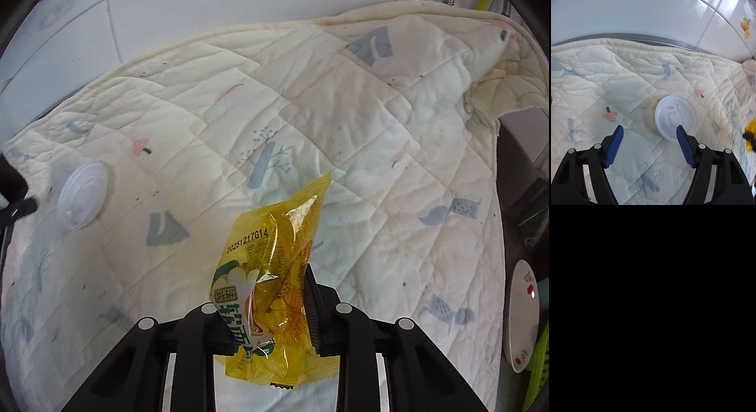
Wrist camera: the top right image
Q: How far does the white plastic cup lid @ <675, 116> lie from the point of view of this shot? [cm] Answer in JSON.
A: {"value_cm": 19.3}
Q: Compare the depth of the white tiled wall @ <634, 19> and the blanket @ <602, 79>; which is closer to the camera? Answer in JSON.
A: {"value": "white tiled wall"}
Q: What's the depth of pixel <665, 44> in this frame? [cm] Answer in JSON.
A: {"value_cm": 15.0}
Q: Check: pixel <705, 80> nearer than 11 cm to camera? Answer in JSON.
A: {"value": false}
Q: Depth estimate for pixel <715, 89>, please. [cm] Answer in JSON.
A: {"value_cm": 24.2}
Q: Quick sanity check: pixel <620, 130> more than 20 cm out from the camera? Answer in JSON.
A: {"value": false}
Q: What's the extra depth of pixel <673, 82> beyond pixel <696, 144>? [cm] Answer in JSON.
A: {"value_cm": 11.8}
Q: In this picture, how far from the camera is pixel <709, 118>? [cm] Answer in JSON.
A: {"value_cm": 22.5}
